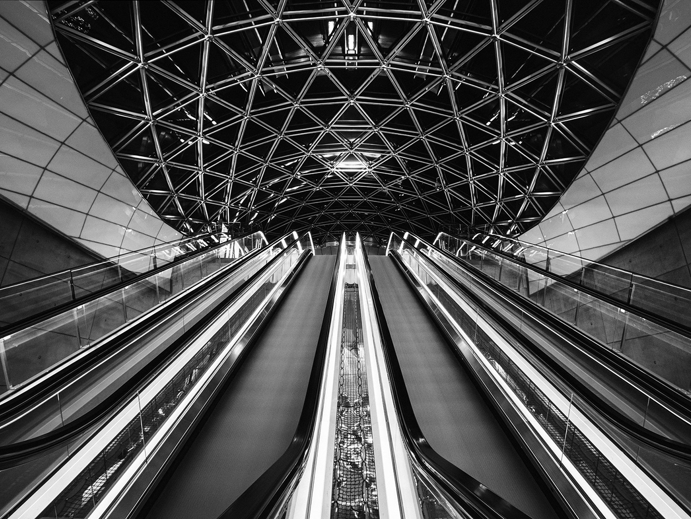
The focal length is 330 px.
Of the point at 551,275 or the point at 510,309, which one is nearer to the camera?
the point at 510,309

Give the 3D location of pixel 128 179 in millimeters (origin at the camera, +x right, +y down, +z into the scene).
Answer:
(-14271, -5221, 21920)

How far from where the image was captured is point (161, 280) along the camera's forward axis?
11223 mm

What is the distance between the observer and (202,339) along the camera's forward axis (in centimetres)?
681

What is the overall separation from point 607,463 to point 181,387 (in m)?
5.95

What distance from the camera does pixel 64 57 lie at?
48.2ft

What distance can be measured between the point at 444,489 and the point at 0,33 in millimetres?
20133

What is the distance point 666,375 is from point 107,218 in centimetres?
2634

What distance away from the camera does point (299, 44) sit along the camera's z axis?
57.7 ft

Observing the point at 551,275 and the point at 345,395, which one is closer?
the point at 345,395

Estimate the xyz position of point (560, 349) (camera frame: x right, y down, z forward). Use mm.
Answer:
(4303, 1801, 6512)

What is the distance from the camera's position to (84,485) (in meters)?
3.35

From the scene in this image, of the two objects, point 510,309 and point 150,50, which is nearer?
point 510,309

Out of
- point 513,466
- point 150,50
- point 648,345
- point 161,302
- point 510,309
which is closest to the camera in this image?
point 513,466

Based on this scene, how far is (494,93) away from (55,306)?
72.0 feet

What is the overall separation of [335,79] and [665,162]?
56.8 ft

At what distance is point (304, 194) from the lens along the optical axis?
38.9m

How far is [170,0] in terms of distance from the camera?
46.7 ft

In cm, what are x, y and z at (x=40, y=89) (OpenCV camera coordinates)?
(-1337, -745, 1470)

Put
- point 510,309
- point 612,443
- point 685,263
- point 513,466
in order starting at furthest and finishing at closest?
point 685,263, point 510,309, point 513,466, point 612,443

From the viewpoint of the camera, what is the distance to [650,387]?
462cm

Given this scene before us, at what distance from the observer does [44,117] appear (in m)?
15.5

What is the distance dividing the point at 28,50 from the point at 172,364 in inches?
651
